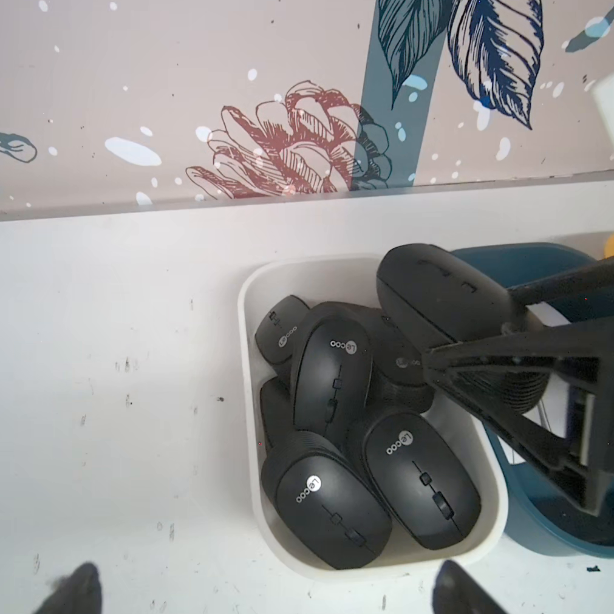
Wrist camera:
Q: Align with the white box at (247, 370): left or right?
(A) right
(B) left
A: B
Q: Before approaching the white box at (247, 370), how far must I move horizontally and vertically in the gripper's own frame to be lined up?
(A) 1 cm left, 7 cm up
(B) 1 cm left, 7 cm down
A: B
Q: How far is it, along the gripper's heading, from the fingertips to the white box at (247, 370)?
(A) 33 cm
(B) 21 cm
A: B
